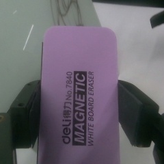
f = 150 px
**Work out how far point column 153, row 120 is from the camera's viewpoint. Use a full sentence.**
The camera depth at point column 153, row 120 is 71 millimetres.

**From this vantage point, how far off is the purple eraser at pixel column 79, row 99? Use a full sentence.**
Looking through the camera, the purple eraser at pixel column 79, row 99 is about 82 millimetres away.

**Estimate depth: point column 52, row 31. Use a full sentence.**
The distance between the lens and point column 52, row 31 is 88 millimetres.

**distance camera point column 134, row 60
Use a full sentence.**
Point column 134, row 60 lies at roughly 348 millimetres from the camera.

**Roughly how far is the purple eraser at pixel column 79, row 99 from point column 82, row 52 in the actual scene? Use a full sentence.**
From the purple eraser at pixel column 79, row 99 to point column 82, row 52 it is 27 millimetres.

